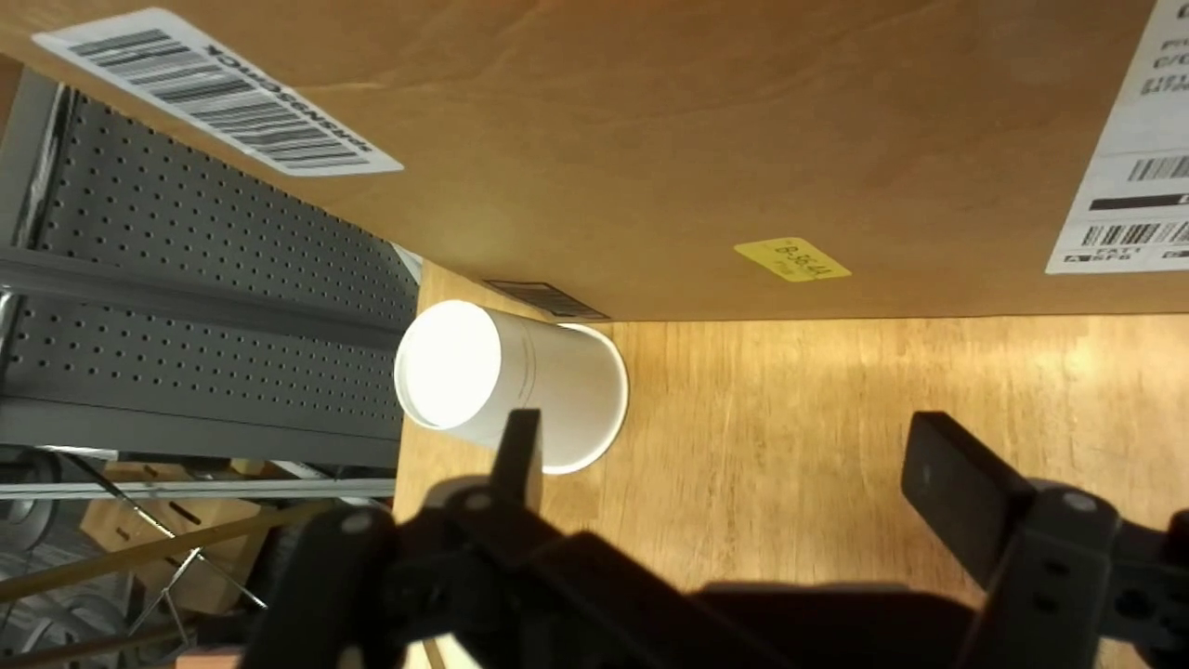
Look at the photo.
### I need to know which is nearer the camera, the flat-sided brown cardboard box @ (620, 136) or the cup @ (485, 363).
The flat-sided brown cardboard box.

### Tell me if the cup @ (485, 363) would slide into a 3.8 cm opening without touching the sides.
No.

